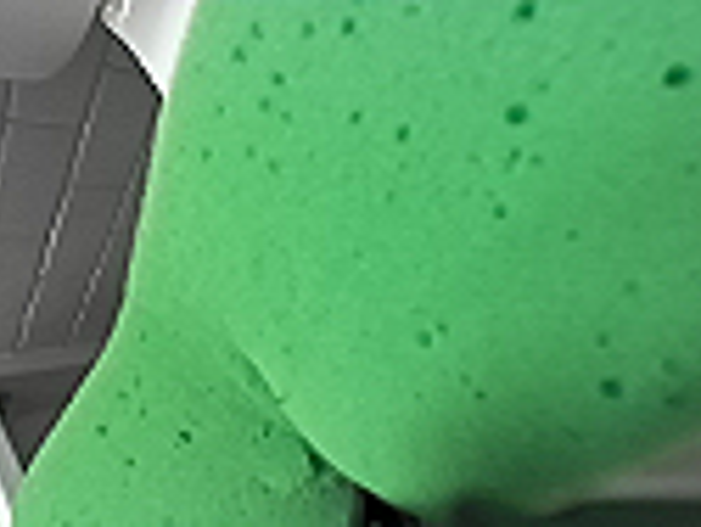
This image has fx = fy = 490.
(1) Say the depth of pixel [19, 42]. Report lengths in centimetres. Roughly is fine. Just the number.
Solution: 29
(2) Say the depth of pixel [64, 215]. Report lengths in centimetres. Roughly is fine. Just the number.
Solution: 61
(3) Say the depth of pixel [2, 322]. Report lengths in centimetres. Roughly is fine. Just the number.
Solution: 67
